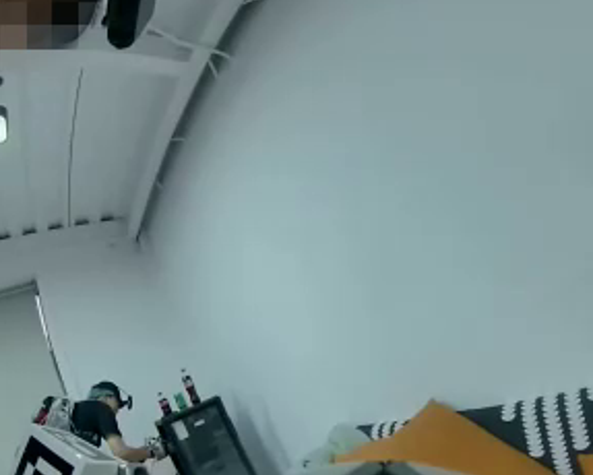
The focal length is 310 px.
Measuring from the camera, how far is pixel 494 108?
0.766 meters

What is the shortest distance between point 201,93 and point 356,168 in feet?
4.742

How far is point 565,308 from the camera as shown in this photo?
0.606m

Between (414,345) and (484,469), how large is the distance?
48.4 centimetres

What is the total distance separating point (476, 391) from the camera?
795 millimetres

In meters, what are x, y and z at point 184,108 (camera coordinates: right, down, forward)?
(-0.749, -0.853, 2.131)

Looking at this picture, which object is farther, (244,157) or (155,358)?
(155,358)

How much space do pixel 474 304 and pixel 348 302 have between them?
1.723 ft

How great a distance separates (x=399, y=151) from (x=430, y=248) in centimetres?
34.5

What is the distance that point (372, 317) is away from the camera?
1.125 meters

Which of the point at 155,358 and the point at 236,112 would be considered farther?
the point at 155,358

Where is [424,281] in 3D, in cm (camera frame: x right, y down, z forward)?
(41.2, 13.6, 95.2)

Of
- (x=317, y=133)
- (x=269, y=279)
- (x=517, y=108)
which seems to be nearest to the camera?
(x=517, y=108)

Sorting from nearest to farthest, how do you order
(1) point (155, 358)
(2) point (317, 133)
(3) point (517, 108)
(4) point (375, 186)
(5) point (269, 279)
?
(3) point (517, 108), (4) point (375, 186), (2) point (317, 133), (5) point (269, 279), (1) point (155, 358)

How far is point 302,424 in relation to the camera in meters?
1.557

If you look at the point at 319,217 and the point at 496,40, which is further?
the point at 319,217

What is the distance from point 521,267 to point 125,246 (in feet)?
10.773

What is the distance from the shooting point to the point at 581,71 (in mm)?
573

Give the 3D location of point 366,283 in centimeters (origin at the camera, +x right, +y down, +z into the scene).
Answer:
(25.8, 17.0, 114.4)

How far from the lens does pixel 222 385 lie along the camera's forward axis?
7.518 ft

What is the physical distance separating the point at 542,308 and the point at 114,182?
122.63 inches

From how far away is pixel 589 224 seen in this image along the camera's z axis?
0.568m

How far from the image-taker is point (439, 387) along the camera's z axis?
2.968 feet
